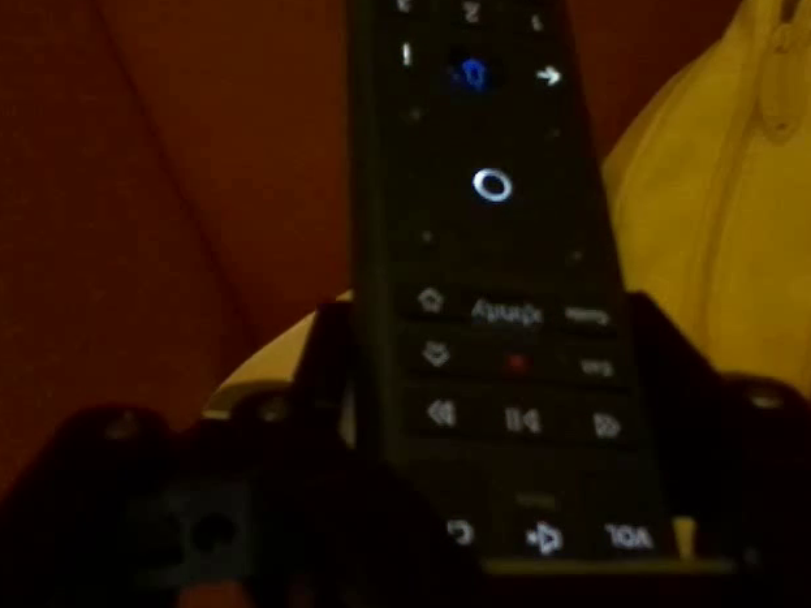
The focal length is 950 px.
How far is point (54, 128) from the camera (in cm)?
33.7
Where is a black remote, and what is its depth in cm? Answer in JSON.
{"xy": [497, 391], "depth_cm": 14.1}
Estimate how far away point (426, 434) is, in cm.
13.6
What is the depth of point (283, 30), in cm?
37.9
